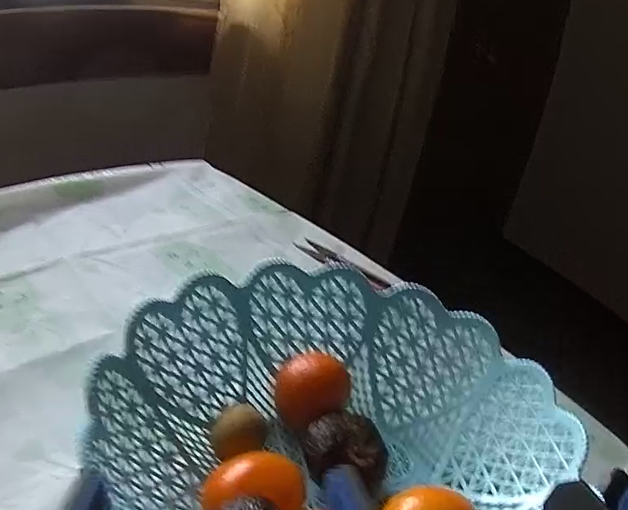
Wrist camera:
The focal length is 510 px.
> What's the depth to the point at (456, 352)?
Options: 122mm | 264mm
264mm
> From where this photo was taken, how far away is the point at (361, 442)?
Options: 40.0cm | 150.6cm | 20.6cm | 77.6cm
20.6cm
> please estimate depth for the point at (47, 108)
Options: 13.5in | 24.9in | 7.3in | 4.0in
24.9in
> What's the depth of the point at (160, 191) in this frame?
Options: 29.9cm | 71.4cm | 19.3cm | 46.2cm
46.2cm
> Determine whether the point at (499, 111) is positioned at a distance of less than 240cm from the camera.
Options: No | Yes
Yes
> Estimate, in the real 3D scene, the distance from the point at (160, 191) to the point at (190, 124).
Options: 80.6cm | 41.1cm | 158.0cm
41.1cm
